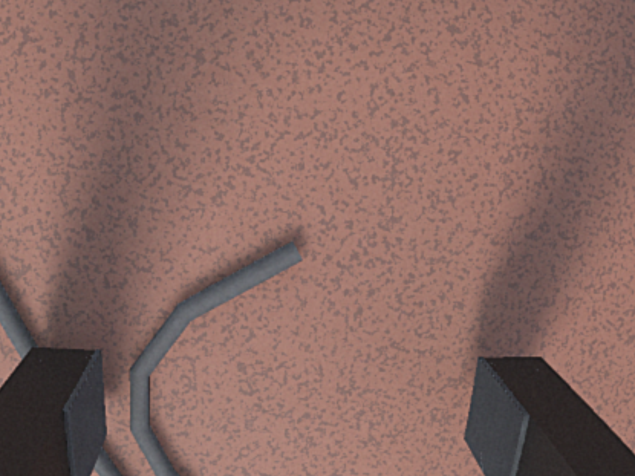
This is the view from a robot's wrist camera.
distance from camera to the point at [481, 283]: 139 millimeters.
the point at [196, 31] camera distance: 118 millimeters.
the point at [289, 195]–the point at [439, 164] distance: 31 millimeters.
the point at [289, 195] depth: 128 millimeters.
Distance (the point at [196, 31], the point at [358, 170]): 41 millimeters.
